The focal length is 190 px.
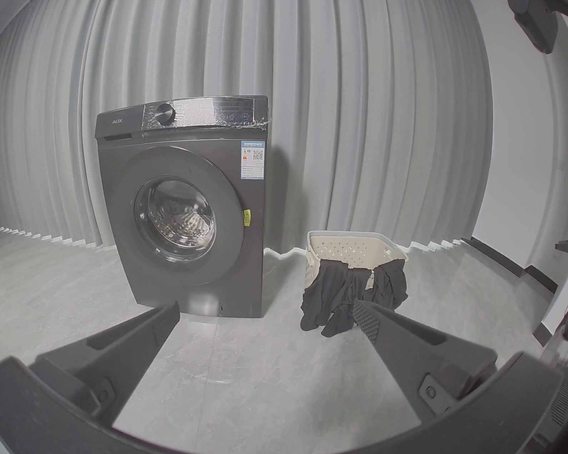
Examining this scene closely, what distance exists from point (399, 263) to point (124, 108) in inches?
41.99

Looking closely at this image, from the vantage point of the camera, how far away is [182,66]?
2.316ft

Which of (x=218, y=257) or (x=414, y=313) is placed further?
(x=414, y=313)

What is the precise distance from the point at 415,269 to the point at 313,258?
99.4 cm

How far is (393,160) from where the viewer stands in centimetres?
115.3

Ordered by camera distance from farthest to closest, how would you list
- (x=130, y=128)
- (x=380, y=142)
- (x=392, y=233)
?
(x=392, y=233)
(x=380, y=142)
(x=130, y=128)

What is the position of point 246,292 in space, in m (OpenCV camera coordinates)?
(-0.139, 0.257, 0.691)

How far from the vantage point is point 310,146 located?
3.502 ft

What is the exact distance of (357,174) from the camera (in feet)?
3.669

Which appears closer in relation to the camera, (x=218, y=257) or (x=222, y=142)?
(x=222, y=142)

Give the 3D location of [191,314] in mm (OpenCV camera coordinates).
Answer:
(-403, 400, 730)

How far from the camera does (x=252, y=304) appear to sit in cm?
72.0

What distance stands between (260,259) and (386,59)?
1.402 meters

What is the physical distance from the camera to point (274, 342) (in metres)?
0.679

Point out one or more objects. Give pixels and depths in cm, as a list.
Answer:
- basket [352, 249]: 87.6 cm

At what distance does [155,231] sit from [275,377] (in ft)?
2.264

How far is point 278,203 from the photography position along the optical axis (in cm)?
113.5

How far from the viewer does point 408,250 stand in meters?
1.442
